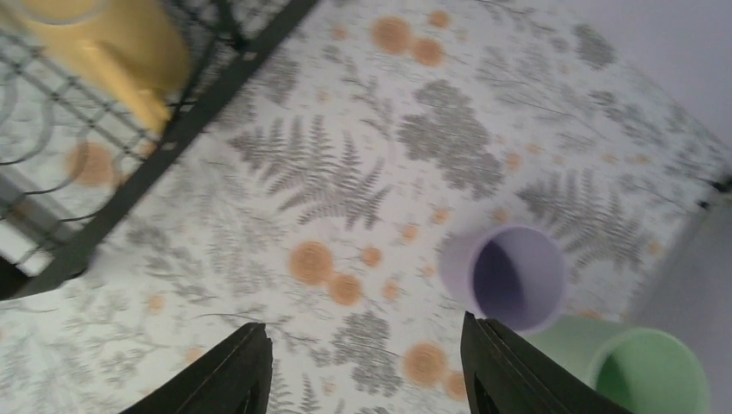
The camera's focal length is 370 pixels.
**From the camera's view, to which side is the gripper displaced from the mint green cup at pixel x=631, y=361, right or left?**
Left.

**If you read the image row by row starting at the top edge, which of the lavender cup at pixel x=504, y=275 or the mint green cup at pixel x=631, y=361 comes up first?**
The lavender cup.

**To blur out the tan cup at pixel x=113, y=38 for privacy, which half of the image can stay sharp, left or right?**
Right.

**Sliding the camera sideways to get the dish rack at pixel x=59, y=216 out of the shot quickest, which way should it move, left or right?**
Right.

**Suppose the picture is mirrored top-to-bottom. Is the tan cup at pixel x=113, y=38 then to the left or right of the lavender cup at pixel x=504, y=275?**
Left.

**Which way, rightward or leftward in the camera's view, must the mint green cup at pixel x=631, y=361 be slid to knock into the lavender cup at pixel x=504, y=275?**
Leftward.

